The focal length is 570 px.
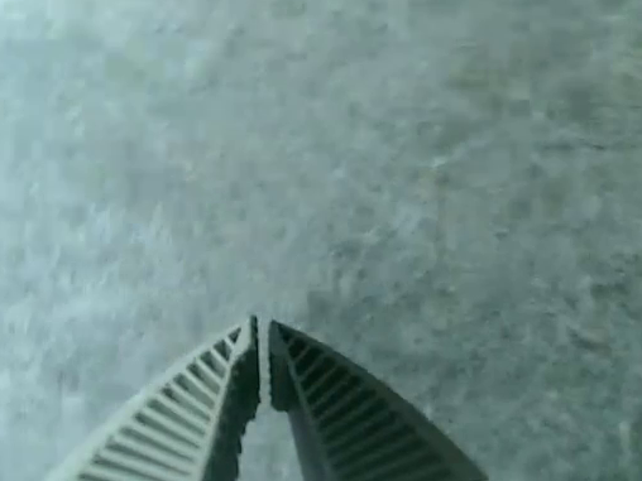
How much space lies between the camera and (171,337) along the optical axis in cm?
16.2

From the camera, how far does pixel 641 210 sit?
16.4 cm

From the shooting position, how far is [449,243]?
0.164 m

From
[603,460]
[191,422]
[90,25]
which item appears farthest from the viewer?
[90,25]

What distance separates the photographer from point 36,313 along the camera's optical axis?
0.164m

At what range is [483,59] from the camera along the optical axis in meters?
0.171

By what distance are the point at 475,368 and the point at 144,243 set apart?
0.330ft

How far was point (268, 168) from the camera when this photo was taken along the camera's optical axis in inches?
6.60

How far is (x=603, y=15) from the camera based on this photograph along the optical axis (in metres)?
0.173

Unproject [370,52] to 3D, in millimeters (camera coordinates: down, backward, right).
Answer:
(-56, -172, 15)

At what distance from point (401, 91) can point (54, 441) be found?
14.2cm

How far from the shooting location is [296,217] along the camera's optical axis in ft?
0.543

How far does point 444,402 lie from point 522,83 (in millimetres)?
95

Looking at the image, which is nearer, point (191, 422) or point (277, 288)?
point (191, 422)

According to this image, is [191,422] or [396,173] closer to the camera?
[191,422]

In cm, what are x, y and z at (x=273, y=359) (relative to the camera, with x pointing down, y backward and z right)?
(2.5, -12.2, -1.0)

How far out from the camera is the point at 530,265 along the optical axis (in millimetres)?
162

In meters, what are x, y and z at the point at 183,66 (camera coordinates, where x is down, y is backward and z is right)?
(-0.053, -0.173, -0.042)

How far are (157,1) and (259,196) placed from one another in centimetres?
6.9

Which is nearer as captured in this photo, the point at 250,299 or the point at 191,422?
the point at 191,422

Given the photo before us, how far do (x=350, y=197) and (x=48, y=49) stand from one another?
104 mm

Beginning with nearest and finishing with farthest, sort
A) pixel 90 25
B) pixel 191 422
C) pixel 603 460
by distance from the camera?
pixel 191 422 → pixel 603 460 → pixel 90 25

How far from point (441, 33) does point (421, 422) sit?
122 mm
